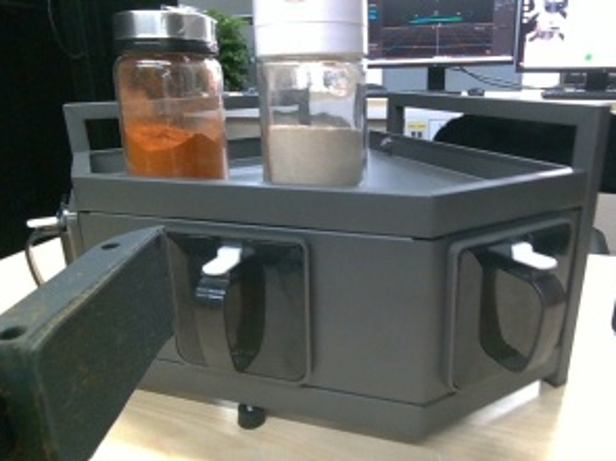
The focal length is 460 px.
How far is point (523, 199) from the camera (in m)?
0.20
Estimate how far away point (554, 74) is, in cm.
179.4
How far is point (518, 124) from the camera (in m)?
0.95
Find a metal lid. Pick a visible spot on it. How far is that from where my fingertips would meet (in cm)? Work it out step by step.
Where the fingertips would meet: pixel (388, 239), depth ≈ 11.2 cm
Metal lid: pixel (170, 28), depth ≈ 25.3 cm
Ahead = object depth - fingertip depth = 25.3 - 11.2 = 14.1 cm
Right of the fingertips ≈ -11.1 cm
Down from the fingertips ≈ -11.0 cm
Total distance = sqrt(ahead^2 + right^2 + down^2) = sqrt(14.1^2 + (-11.1)^2 + (-11.0)^2) = 21.0 cm
